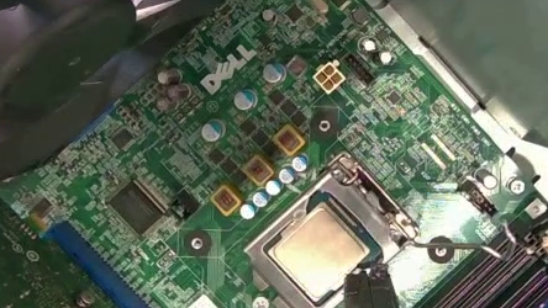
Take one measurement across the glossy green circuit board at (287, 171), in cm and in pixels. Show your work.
Real size ≈ 15.9 cm
Endpoints: (148, 302), (414, 54)
Apparent size = sqrt((414 - 148)^2 + (302 - 54)^2) = 364 px
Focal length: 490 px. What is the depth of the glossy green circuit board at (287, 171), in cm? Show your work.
Distance from the camera = focal length * real size / apparent size = 490 * 15.9 / 364 = 21.4 cm
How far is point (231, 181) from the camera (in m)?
0.211
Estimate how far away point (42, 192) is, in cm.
20.8
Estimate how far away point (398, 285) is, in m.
0.214
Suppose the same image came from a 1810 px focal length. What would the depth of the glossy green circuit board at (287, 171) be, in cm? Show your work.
Distance from the camera = focal length * real size / apparent size = 1810 * 15.9 / 364 = 79.1 cm
